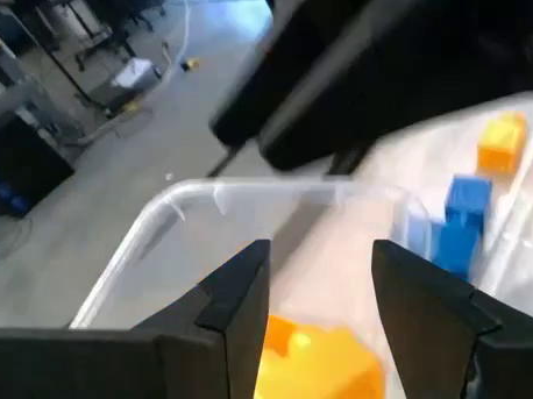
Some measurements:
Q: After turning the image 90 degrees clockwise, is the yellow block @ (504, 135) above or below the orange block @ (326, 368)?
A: Below
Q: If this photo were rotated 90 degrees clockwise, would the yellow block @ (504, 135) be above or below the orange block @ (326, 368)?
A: Below
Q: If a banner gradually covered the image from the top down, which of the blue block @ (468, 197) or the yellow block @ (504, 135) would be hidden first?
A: The yellow block
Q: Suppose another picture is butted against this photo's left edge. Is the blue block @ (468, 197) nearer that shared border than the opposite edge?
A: No
